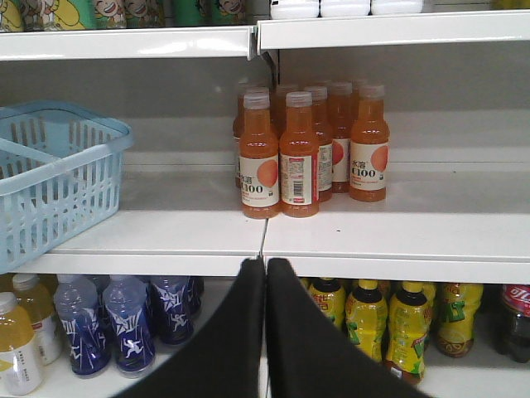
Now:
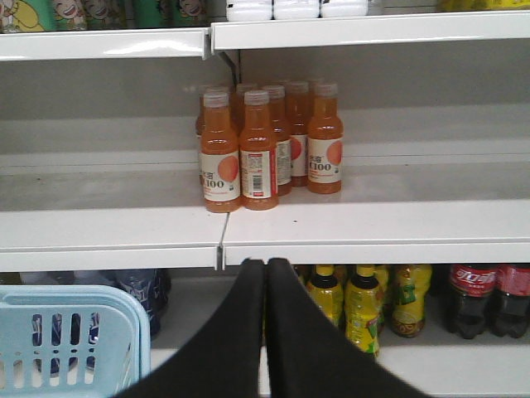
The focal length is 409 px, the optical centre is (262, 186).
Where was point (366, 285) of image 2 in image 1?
[413, 301]
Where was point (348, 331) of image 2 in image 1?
[391, 349]
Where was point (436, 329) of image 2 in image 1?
[486, 350]
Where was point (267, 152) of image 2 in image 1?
[308, 157]
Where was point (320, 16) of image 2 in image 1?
[370, 13]
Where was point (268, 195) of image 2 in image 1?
[309, 201]
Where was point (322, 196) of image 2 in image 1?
[365, 204]
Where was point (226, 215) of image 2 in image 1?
[265, 221]
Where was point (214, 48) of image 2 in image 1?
[260, 47]
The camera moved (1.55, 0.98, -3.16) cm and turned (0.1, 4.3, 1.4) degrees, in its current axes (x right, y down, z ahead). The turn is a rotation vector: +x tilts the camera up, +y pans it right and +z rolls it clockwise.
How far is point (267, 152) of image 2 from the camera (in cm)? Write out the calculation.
Match in image 1: (308, 157)
Lens distortion: small
Corrected for the turn = (308, 157) rotated by (-0.1, -4.3, -1.4) degrees = (276, 157)
Shift in x = 276 − 267 = 9 px, too small to triangulate
Depth ≈ 66.8 cm
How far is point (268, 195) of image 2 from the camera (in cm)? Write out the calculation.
Match in image 1: (309, 201)
Lens distortion: small
Corrected for the turn = (309, 201) rotated by (-0.1, -4.3, -1.4) degrees = (278, 201)
Shift in x = 278 − 268 = 10 px
Pixels from centre = 278 − 262 = 16 px
Depth = (focal length × move right − pixels from centre × move ahead) ÷ shift = (409 × 1.55 − 16 × (-3.16)) ÷ 10 = (633.95 − (-50.56)) ÷ 10 = 684.51 ÷ 10 = 68.5 cm
